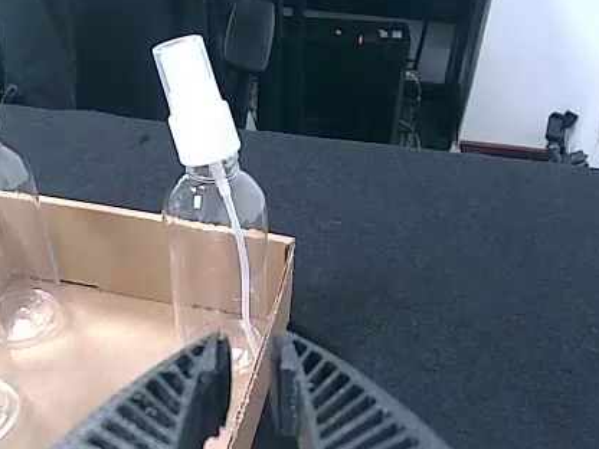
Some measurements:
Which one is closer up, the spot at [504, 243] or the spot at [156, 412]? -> The spot at [156, 412]
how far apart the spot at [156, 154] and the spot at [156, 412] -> Around 40.5cm
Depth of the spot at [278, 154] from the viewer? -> Around 49.0cm
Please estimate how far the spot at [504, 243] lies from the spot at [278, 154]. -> Around 17.7cm
